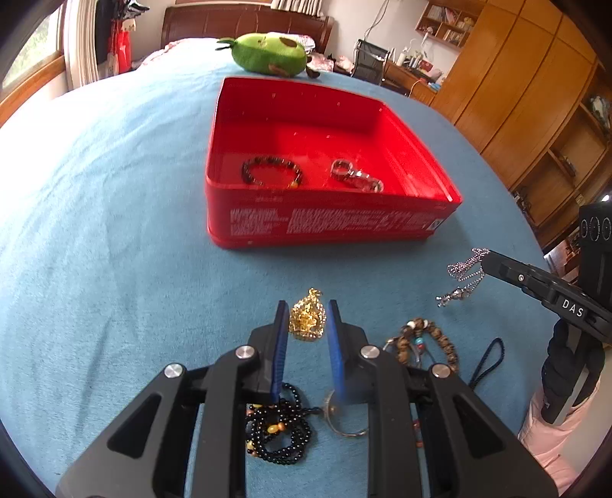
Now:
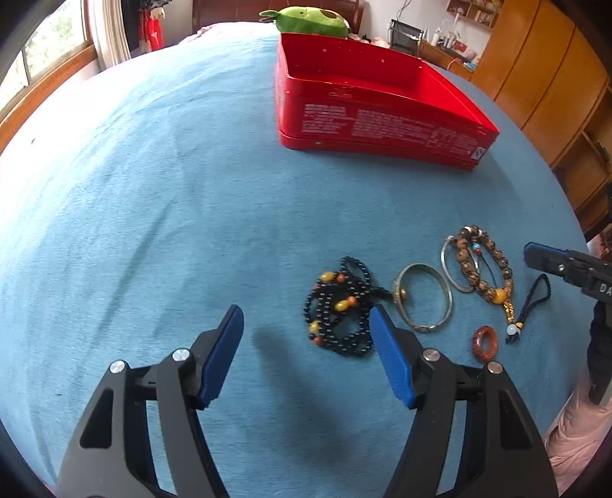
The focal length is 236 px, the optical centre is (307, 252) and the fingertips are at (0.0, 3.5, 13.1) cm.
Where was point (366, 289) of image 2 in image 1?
[295, 413]
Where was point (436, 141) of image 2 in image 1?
[386, 224]
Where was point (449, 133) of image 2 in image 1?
[402, 215]
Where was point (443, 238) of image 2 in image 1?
[382, 340]
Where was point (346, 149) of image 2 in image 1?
[282, 243]
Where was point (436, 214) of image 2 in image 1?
[377, 314]
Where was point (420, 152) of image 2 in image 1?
[366, 235]
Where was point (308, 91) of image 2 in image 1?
[232, 197]
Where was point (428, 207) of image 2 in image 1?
[369, 306]
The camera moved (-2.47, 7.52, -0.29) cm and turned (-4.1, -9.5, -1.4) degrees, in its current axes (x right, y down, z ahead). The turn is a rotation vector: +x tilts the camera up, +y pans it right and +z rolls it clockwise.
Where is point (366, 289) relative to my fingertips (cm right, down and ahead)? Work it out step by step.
In image 1: (295, 413)
Lens distortion: too large to triangulate
Depth ≈ 13.9 cm
Right of the camera ≈ 3.6 cm
Down from the camera ≈ 2.3 cm
From the fingertips = (right, down, depth) - fingertips = (3.6, 2.3, 13.9) - (0.0, 3.5, 13.1) = (3.6, -1.2, 0.8) cm
Between the fingers? maybe
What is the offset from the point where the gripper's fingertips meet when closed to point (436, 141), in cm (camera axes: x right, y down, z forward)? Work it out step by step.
In image 1: (386, 224)
Lens distortion: too large to triangulate
Depth ≈ 19.3 cm
Right of the camera ≈ 13.1 cm
Down from the camera ≈ -11.2 cm
From the fingertips = (right, down, depth) - fingertips = (13.1, -11.2, 19.3) - (0.0, 3.5, 13.1) = (13.1, -14.7, 6.2) cm
Between the fingers? no
